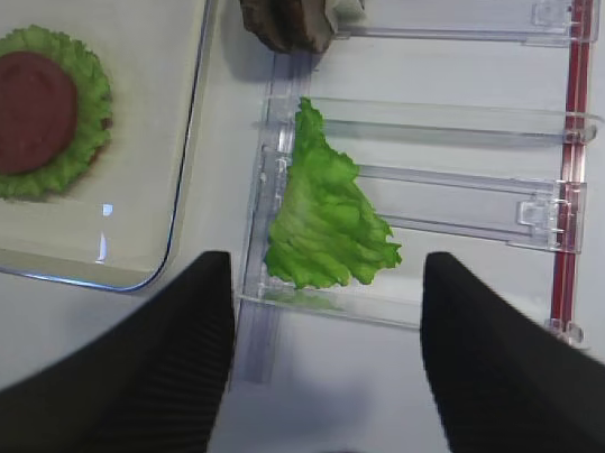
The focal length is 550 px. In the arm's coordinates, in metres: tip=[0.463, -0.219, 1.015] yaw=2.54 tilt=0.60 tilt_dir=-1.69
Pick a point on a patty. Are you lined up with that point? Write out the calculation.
Patty: at (23, 96)
Where the gripper would land if it went straight down: (435, 259)
Error right in the image ≈ -0.257 m
Error up in the image ≈ 0.102 m
Image right, in the arm's axes = (cos(yaw), sin(yaw)) = (cos(2.54), sin(2.54)) = (-0.824, 0.566)
Image up, in the arm's axes = (-sin(yaw), cos(yaw)) = (-0.566, -0.824)
Move = error right × image right + error up × image up = -0.257 × (-0.824, 0.566) + 0.102 × (-0.566, -0.824) = (0.154, -0.230) m
New position = tip + move = (0.463, -0.219) + (0.154, -0.230) = (0.617, -0.449) m
Length of the move = √(0.154² + (-0.230)²) = 0.277 m
Lined up (within 0.02 m)? 0.277 ≥ 0.02, so no
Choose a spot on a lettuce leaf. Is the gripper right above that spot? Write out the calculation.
Lettuce leaf: at (327, 233)
Where the gripper would land if it went straight down: (435, 259)
Error right in the image ≈ -0.046 m
Error up in the image ≈ 0.013 m
Image right, in the arm's axes = (cos(yaw), sin(yaw)) = (cos(2.54), sin(2.54)) = (-0.824, 0.566)
Image up, in the arm's axes = (-sin(yaw), cos(yaw)) = (-0.566, -0.824)
Move = error right × image right + error up × image up = -0.046 × (-0.824, 0.566) + 0.013 × (-0.566, -0.824) = (0.031, -0.037) m
New position = tip + move = (0.463, -0.219) + (0.031, -0.037) = (0.494, -0.256) m
Length of the move = √(0.031² + (-0.037)²) = 0.048 m
Lined up (within 0.02 m)? 0.048 ≥ 0.02, so no
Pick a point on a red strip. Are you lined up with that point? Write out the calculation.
Red strip: at (577, 96)
Where the gripper would land if it went straight down: (435, 259)
Error right in the image ≈ 0.080 m
Error up in the image ≈ 0.092 m
Image right, in the arm's axes = (cos(yaw), sin(yaw)) = (cos(2.54), sin(2.54)) = (-0.824, 0.566)
Image up, in the arm's axes = (-sin(yaw), cos(yaw)) = (-0.566, -0.824)
Move = error right × image right + error up × image up = 0.080 × (-0.824, 0.566) + 0.092 × (-0.566, -0.824) = (-0.118, -0.031) m
New position = tip + move = (0.463, -0.219) + (-0.118, -0.031) = (0.345, -0.250) m
Length of the move = √((-0.118)² + (-0.031)²) = 0.122 m
Lined up (within 0.02 m)? 0.122 ≥ 0.02, so no
